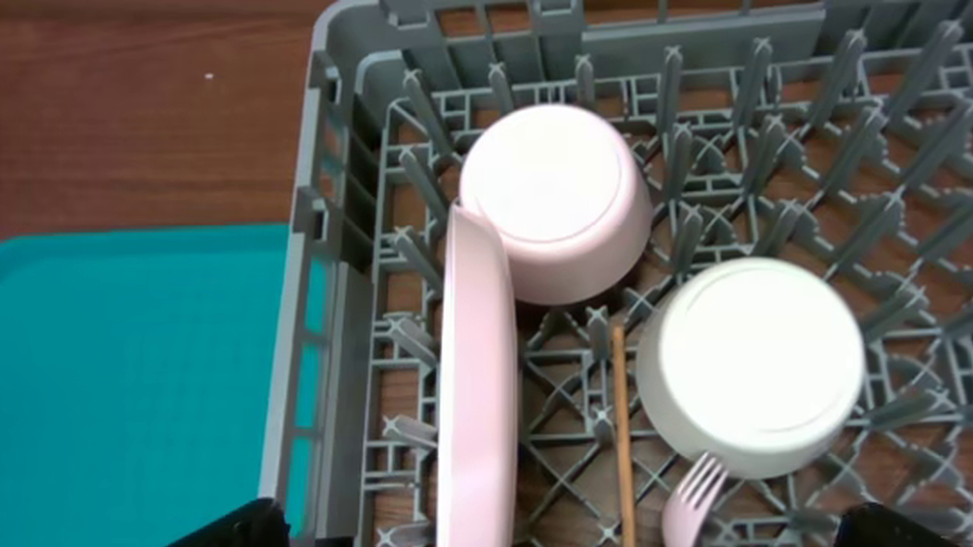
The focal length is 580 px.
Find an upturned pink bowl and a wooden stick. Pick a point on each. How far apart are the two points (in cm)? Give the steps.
Upturned pink bowl: at (553, 197), depth ~ 31.0 cm
Wooden stick: at (626, 483), depth ~ 31.7 cm
Gap in the image plane ~ 16.0 cm
Depth gap = 31.7 - 31.0 = 0.7 cm
Total distance = sqrt(gap in the image plane**2 + depth gap**2) = sqrt(16.0**2 + 0.7**2) = 16.0 cm
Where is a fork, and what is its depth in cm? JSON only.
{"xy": [676, 535], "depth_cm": 27.8}
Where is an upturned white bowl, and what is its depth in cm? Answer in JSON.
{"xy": [752, 365], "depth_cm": 27.5}
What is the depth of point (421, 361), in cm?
37.2
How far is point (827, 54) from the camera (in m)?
0.382
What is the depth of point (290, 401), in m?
0.291
